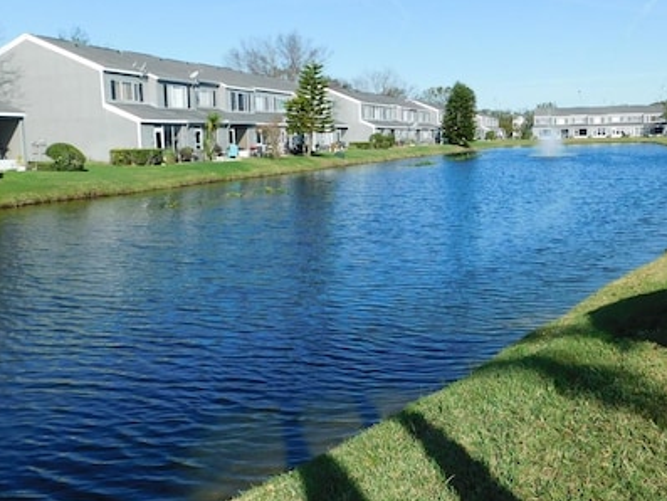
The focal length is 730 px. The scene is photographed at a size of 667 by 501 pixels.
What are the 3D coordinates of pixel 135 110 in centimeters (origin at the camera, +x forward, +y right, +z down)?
(5351, -1402, -1002)

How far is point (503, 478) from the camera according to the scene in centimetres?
562

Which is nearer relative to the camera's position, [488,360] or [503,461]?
[503,461]

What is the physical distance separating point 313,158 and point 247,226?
130 ft

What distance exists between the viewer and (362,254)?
21.6m

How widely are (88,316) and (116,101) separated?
41489 mm

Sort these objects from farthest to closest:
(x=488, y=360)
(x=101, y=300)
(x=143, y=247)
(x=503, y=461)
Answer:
1. (x=143, y=247)
2. (x=101, y=300)
3. (x=488, y=360)
4. (x=503, y=461)

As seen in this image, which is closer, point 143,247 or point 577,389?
point 577,389

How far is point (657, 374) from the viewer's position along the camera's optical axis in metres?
7.37

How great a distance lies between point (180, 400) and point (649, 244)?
15759 mm

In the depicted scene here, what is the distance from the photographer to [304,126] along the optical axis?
7039cm

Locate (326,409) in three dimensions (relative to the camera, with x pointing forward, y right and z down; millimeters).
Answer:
(9768, -76, 2096)

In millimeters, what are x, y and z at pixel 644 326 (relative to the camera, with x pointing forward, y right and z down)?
(9458, 4148, 1024)

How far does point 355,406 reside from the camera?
979 cm

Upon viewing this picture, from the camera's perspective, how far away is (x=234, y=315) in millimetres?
15007

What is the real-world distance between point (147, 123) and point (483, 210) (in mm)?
29638

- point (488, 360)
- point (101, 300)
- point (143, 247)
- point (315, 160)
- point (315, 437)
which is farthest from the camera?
point (315, 160)

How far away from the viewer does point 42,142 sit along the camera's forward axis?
2075 inches

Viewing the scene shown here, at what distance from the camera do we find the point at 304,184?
4843 centimetres

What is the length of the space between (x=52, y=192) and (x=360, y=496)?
3488 centimetres

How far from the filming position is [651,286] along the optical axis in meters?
12.3

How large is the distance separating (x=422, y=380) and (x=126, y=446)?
4.03 meters

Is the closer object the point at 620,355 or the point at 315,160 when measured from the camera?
the point at 620,355
